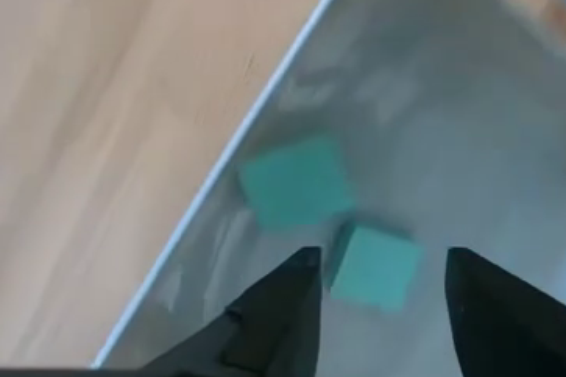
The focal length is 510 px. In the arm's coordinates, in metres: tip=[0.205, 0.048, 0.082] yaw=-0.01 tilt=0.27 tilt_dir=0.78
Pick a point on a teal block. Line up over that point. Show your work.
Teal block: pixel (292, 179)
Where the gripper would land: (333, 203)
Gap right in the image: about -0.015 m
Gap up in the image: about 0.009 m
Image right, in the arm's axes = (cos(yaw), sin(yaw)) = (cos(-0.01), sin(-0.01)) = (1.000, -0.010)
Image up, in the arm's axes = (-sin(yaw), cos(yaw)) = (0.010, 1.000)
Move = gap right * image right + gap up * image up = -0.015 * (1.000, -0.010) + 0.009 * (0.010, 1.000) = (-0.015, 0.009) m
Goal = tip + move = (0.205, 0.048) + (-0.015, 0.009) = (0.190, 0.057) m
Length of the move = sqrt((-0.015)^2 + 0.009^2) = 0.017 m
Already lined up (within 0.02 m)? 0.017 < 0.02, so yes
